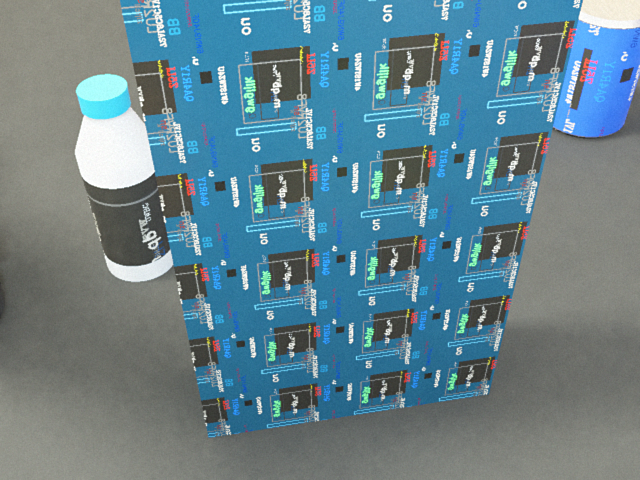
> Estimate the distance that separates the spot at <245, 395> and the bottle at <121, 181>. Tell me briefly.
roughly 15.9 cm
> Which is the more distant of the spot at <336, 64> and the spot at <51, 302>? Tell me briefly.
The spot at <51, 302>, by depth.
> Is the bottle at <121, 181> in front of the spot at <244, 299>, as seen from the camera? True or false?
false
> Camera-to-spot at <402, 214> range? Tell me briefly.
It's 34.8 cm away.
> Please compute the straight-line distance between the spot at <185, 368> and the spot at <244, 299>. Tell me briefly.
13.3 cm or so.
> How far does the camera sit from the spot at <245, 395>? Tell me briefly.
That's 42.0 cm.
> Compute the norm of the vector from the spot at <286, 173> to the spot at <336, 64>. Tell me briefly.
Roughly 5.4 cm.
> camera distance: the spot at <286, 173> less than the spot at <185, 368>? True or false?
true
